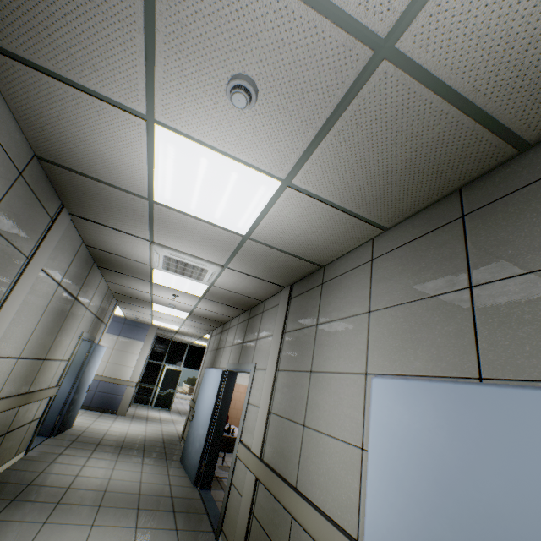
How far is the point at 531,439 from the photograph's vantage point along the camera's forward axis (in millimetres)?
971

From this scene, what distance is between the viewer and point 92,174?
96.3 inches

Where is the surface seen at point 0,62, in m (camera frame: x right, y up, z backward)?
(-1.61, 1.24, -1.61)

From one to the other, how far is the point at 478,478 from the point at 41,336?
4865mm

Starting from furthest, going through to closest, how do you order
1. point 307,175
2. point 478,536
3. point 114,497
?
point 114,497, point 307,175, point 478,536

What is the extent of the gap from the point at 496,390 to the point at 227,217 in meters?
2.28

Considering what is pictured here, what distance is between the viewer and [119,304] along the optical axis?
26.8 ft

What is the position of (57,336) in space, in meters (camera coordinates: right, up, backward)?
(-3.43, -1.06, -4.36)

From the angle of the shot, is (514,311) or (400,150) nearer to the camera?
(514,311)

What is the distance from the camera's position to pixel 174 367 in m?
13.7

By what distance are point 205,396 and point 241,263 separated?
4.00 meters

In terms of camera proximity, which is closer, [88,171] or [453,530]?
[453,530]

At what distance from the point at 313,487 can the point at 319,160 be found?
249cm

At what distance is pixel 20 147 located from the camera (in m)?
2.18

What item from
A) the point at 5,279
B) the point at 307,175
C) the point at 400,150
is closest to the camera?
the point at 400,150

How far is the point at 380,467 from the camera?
1422 mm

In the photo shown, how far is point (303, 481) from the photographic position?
2291 millimetres

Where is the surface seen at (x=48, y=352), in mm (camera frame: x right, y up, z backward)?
(-3461, -1272, -4219)

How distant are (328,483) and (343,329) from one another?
3.84 feet

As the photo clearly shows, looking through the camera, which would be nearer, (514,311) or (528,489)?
(528,489)

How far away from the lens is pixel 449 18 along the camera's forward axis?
105 centimetres

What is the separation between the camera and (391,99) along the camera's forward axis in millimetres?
1365

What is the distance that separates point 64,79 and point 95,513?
187 inches
